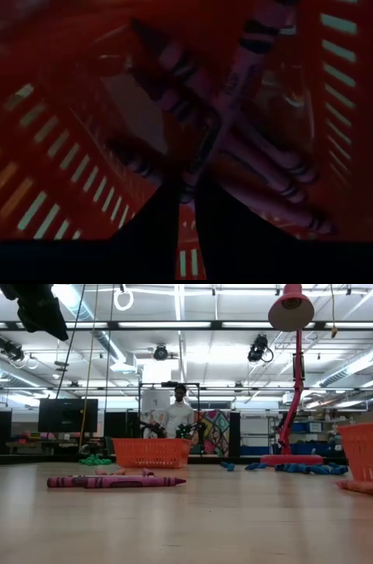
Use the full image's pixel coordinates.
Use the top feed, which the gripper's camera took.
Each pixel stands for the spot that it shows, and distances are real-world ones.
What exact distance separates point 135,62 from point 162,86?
1.2 cm

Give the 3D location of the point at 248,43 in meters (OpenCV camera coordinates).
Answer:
(0.019, -0.029, 0.079)

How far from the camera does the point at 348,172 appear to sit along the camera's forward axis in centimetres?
10.5

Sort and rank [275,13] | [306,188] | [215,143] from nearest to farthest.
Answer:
[275,13] → [215,143] → [306,188]

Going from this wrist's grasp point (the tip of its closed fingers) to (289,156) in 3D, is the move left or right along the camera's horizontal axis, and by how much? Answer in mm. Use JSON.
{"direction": "right", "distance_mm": 41}

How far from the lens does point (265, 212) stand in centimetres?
12.2

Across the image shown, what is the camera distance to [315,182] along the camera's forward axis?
0.376 feet

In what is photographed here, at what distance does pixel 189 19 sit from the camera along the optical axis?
0.262ft

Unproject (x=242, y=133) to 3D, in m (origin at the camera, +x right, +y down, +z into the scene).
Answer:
(0.021, -0.003, 0.100)

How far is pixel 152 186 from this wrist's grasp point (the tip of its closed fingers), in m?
0.020

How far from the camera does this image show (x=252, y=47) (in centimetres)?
7.9

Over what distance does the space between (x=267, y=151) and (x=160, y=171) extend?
45mm

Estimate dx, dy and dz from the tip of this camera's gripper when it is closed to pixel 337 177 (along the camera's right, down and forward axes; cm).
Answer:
(6.1, -0.4, 0.0)

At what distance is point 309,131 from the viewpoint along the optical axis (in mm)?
102

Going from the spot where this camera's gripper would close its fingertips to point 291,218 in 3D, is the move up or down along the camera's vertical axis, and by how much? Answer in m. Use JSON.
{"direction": "down", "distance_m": 0.018}

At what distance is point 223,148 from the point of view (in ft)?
0.332

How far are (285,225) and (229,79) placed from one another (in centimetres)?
8.0

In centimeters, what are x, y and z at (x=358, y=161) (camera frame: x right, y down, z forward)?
(6.4, 0.8, 10.0)

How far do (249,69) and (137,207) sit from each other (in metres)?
0.088

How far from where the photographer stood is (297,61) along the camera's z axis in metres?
0.088

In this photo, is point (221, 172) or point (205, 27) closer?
point (205, 27)

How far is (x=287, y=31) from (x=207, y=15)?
0.083 ft

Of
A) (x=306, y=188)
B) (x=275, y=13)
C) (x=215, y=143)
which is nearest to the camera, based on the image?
(x=275, y=13)

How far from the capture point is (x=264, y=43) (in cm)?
7.9

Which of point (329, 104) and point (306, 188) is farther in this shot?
point (306, 188)

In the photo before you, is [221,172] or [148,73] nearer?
[148,73]
